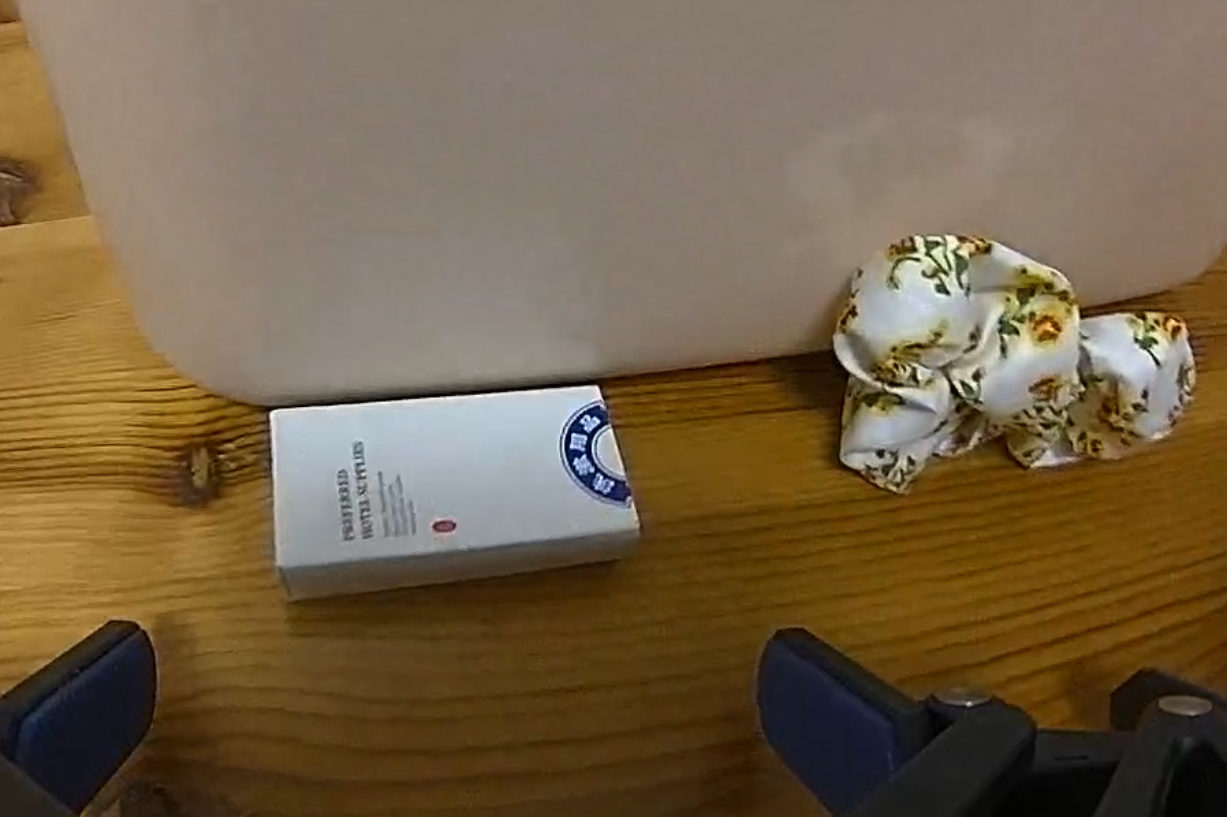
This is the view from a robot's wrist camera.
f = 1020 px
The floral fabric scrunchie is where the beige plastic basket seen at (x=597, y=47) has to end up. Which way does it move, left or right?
right
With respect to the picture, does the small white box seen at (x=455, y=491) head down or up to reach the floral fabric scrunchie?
up
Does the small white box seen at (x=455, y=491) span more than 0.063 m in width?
No
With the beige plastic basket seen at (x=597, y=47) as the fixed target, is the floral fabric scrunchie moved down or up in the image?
up
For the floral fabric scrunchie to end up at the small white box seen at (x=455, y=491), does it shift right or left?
left
